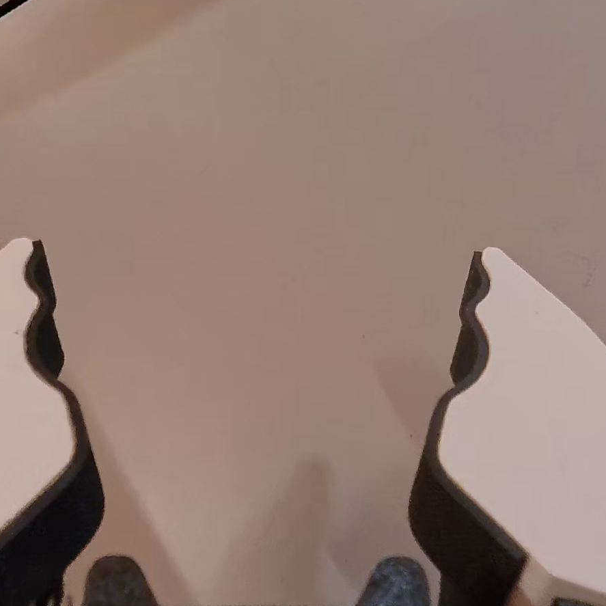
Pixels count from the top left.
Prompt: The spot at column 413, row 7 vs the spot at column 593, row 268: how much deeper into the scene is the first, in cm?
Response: 8.0 cm

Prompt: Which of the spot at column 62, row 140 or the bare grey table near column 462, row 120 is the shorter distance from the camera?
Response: The bare grey table near column 462, row 120

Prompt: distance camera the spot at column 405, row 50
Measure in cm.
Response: 25.3 cm

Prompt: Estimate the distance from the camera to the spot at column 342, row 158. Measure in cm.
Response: 23.6 cm

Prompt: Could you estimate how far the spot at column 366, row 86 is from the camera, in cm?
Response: 25.1 cm

